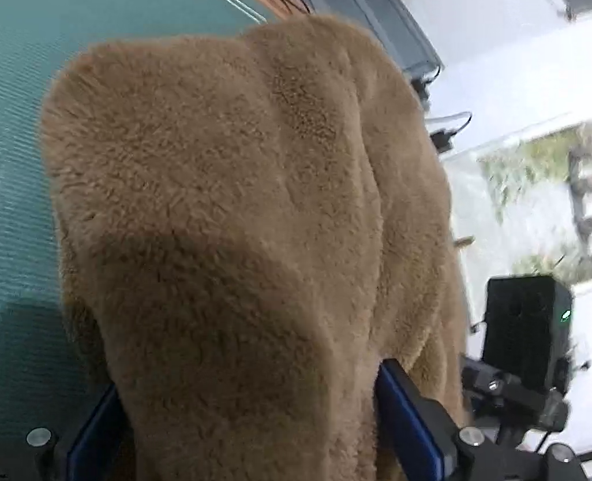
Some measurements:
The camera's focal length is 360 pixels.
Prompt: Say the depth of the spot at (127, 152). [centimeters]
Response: 6.4 cm.

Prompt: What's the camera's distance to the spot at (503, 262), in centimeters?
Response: 132.9 cm.

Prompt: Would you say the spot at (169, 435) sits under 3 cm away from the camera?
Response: No.

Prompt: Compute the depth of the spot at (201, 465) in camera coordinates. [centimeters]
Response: 5.7 cm.

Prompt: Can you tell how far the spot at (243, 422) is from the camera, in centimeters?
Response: 6.1 cm.

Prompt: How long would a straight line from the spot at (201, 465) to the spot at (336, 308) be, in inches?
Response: 1.8 in.

